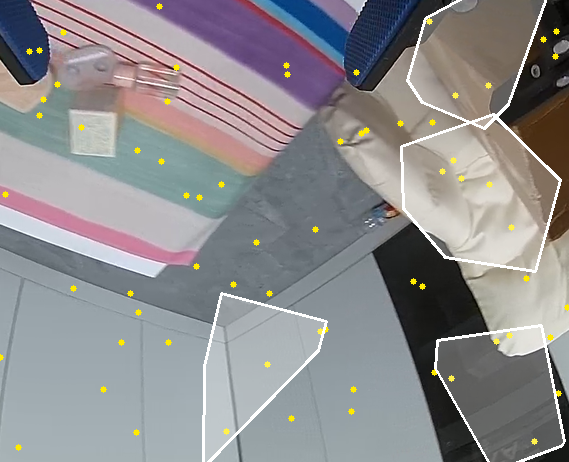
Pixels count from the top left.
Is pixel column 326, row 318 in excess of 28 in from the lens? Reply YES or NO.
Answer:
YES
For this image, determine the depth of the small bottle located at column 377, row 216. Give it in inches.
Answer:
51.4
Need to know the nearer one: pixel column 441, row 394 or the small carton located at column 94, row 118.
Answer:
small carton located at column 94, row 118
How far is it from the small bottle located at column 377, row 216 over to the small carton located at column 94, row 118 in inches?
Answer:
43.7
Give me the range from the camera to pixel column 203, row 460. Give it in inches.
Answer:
48.3
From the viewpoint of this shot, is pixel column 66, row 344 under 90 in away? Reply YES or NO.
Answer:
YES
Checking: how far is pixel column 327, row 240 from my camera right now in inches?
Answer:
54.9
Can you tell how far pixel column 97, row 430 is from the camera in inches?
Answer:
39.2
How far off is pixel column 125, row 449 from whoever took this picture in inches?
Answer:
40.5
